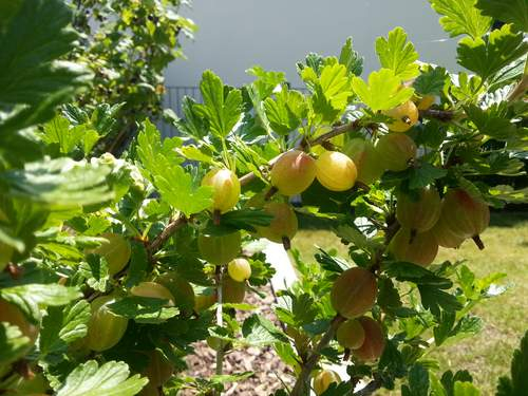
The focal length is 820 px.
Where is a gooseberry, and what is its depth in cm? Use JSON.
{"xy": [105, 325], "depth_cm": 32.9}
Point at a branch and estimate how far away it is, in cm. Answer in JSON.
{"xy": [310, 144], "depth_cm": 36.9}
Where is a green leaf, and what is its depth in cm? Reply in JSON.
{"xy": [170, 173], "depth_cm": 31.7}
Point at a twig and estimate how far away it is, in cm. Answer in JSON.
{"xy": [166, 234], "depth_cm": 35.4}
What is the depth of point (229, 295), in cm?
45.9
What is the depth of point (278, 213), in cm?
35.8
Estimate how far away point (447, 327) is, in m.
0.500
